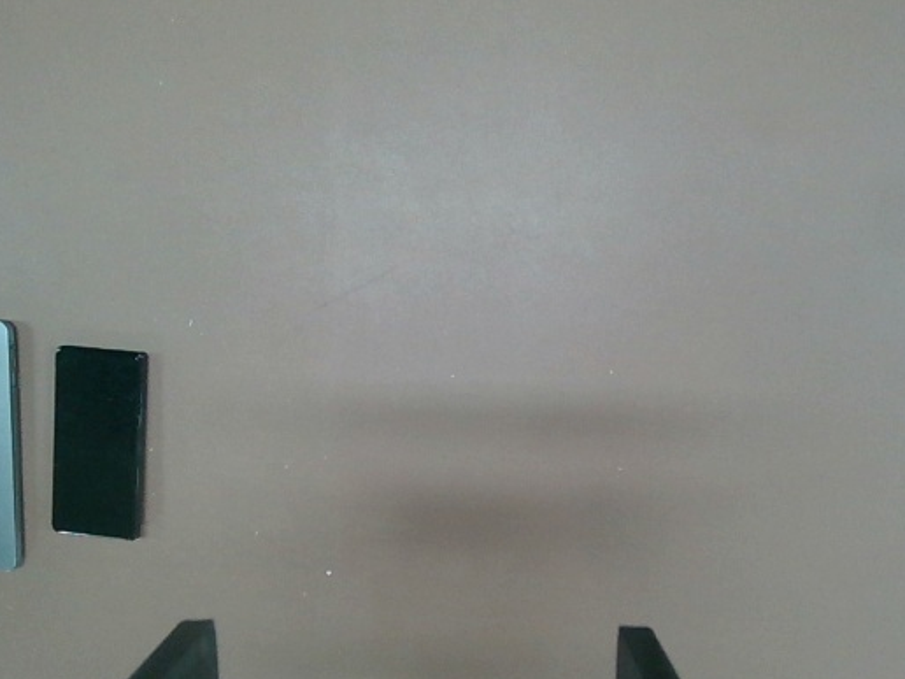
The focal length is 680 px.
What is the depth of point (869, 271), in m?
0.532
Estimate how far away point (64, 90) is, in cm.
52.0
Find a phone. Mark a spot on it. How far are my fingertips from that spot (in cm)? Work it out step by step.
Where the fingertips would meet: at (424, 641), depth ≈ 16.4 cm
Phone: at (100, 383), depth ≈ 54.4 cm
Ahead = object depth − fingertip depth = 54.4 − 16.4 = 38.0 cm
Right of the fingertips ≈ -28.6 cm
Down from the fingertips ≈ -6.8 cm
Total distance = √(ahead² + right² + down²) = √(38.0² + (-28.6)² + (-6.8)²) = 48.0 cm
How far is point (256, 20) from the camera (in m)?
0.511
